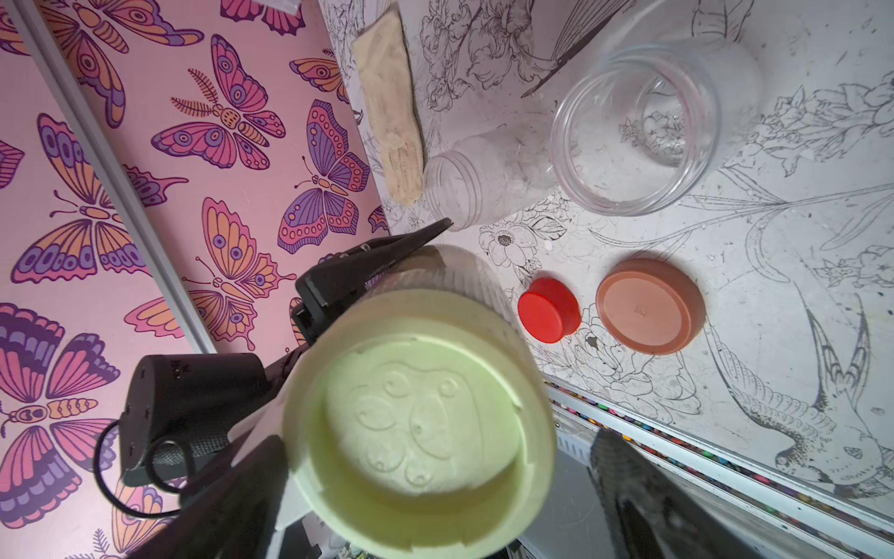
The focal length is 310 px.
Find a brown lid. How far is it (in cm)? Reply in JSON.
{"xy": [650, 303], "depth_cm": 27.5}
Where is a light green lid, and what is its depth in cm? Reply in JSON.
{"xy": [420, 432], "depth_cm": 8.8}
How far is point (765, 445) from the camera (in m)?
0.26
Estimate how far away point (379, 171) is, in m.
0.61
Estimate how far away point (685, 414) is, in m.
0.31
